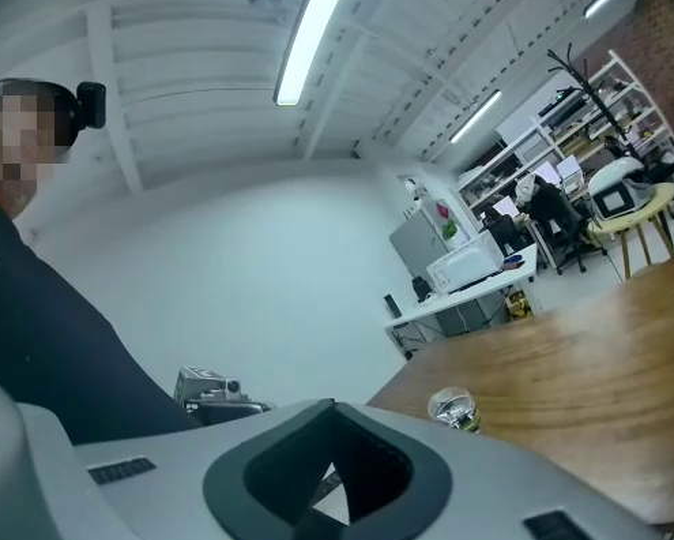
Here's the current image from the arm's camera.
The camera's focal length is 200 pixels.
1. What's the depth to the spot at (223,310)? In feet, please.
Roughly 4.1 feet.
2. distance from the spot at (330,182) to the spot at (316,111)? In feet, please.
Roughly 2.4 feet.
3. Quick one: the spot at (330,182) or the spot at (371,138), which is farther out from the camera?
The spot at (371,138).
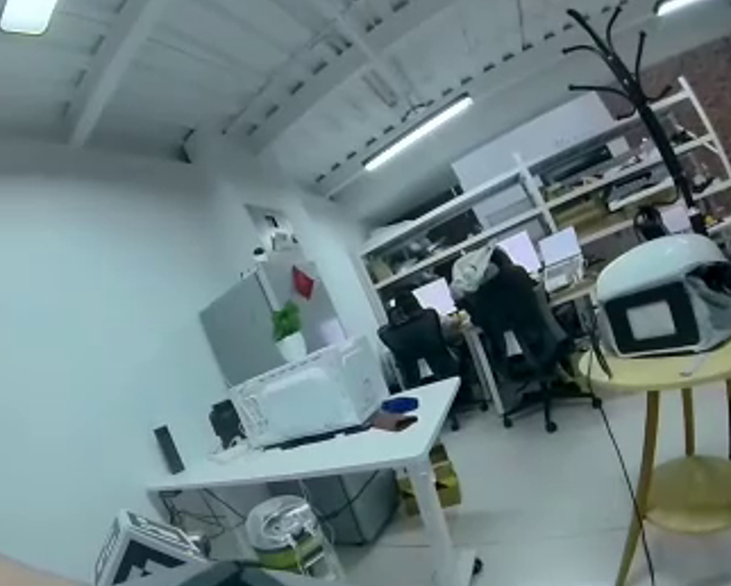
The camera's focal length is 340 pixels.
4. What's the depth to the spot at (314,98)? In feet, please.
Roughly 8.7 feet.
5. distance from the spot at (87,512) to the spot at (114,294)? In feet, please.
Roughly 3.4 feet.
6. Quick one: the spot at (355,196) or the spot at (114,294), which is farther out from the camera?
The spot at (355,196).
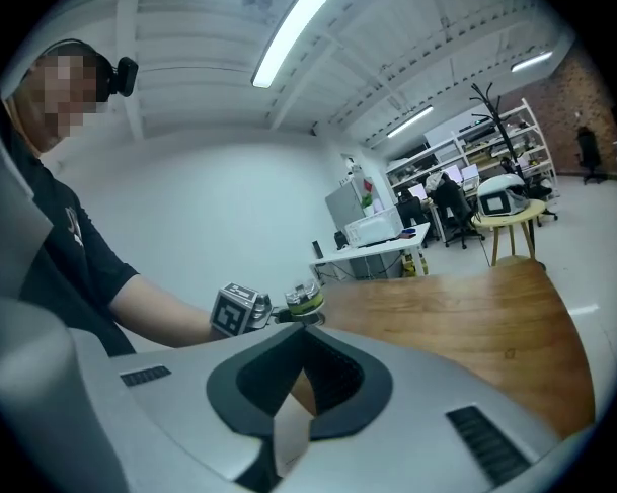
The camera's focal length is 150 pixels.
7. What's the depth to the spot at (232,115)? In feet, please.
Roughly 5.0 feet.
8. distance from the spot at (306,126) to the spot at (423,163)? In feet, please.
Roughly 10.6 feet.
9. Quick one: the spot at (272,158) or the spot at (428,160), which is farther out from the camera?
The spot at (428,160).
